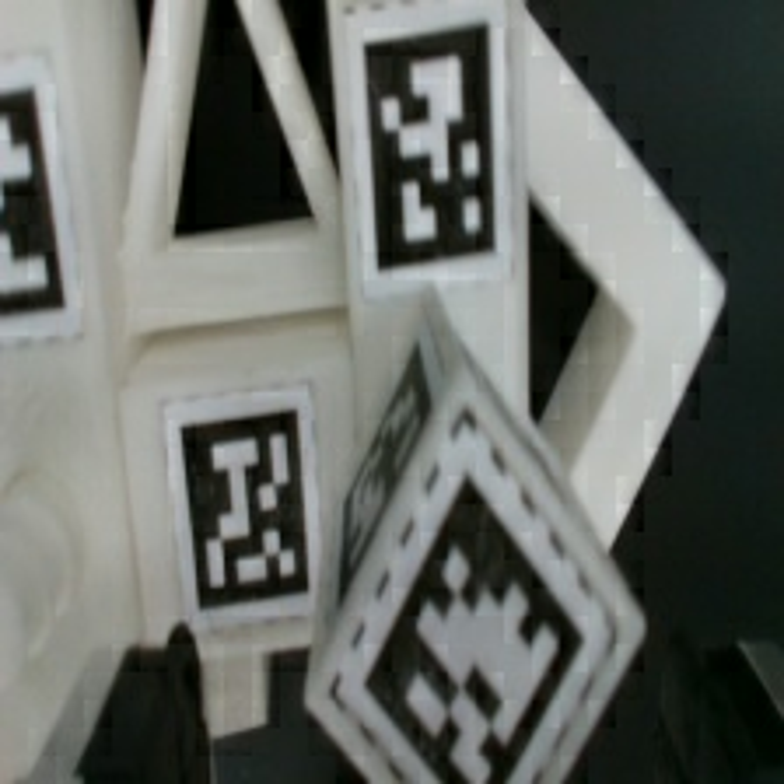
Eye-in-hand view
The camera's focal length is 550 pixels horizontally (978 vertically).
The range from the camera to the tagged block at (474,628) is 6.9 cm.
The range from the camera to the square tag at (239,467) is 9.7 cm.
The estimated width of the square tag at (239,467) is 2.4 cm.
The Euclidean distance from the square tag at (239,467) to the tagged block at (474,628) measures 4.7 cm.
